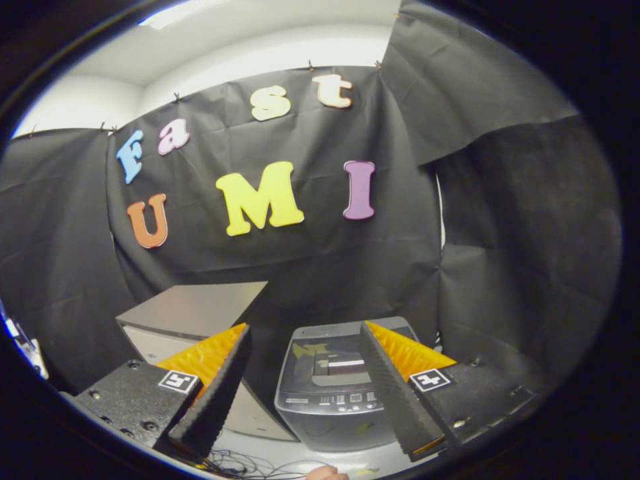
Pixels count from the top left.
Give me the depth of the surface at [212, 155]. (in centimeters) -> ~69.3 cm.
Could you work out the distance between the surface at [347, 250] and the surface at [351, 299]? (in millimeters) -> ~235 mm.
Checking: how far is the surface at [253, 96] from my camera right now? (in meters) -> ~0.658 m.
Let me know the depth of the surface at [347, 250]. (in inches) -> ~31.3 in.
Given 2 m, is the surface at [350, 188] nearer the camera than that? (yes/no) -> Yes.
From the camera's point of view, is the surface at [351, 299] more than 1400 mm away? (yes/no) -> No.
